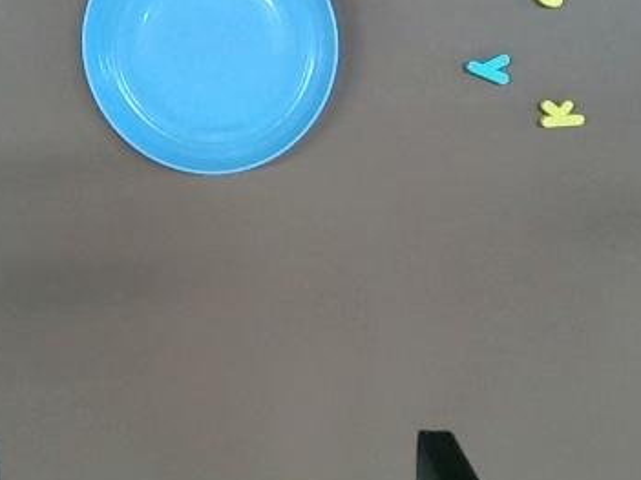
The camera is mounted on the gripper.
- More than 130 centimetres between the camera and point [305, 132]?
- No.
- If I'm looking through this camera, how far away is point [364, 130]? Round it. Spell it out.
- Fifty-eight centimetres.
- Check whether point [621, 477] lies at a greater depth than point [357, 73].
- Yes.
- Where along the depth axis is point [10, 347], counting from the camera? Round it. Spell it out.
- Sixty-two centimetres.
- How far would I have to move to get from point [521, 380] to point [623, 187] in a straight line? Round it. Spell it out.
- Nineteen centimetres.
